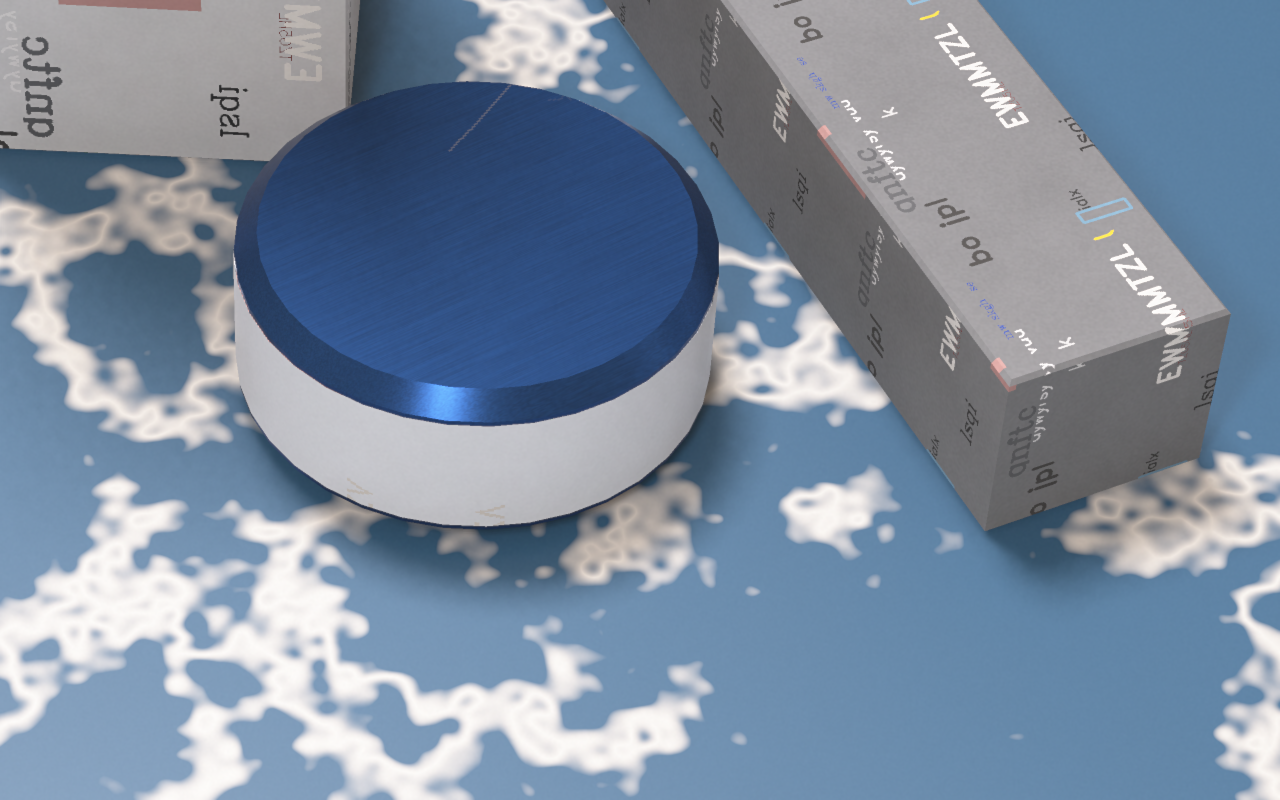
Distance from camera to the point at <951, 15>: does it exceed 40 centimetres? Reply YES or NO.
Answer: YES.
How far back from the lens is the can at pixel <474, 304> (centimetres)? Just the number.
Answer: 71.4
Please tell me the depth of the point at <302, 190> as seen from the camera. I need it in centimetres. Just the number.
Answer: 73.1
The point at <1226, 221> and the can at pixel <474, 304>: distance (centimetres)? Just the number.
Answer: 16.0
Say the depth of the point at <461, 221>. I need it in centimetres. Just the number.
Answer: 72.8
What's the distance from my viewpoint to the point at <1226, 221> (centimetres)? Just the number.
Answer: 79.0
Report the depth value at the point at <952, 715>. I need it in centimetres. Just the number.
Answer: 70.2
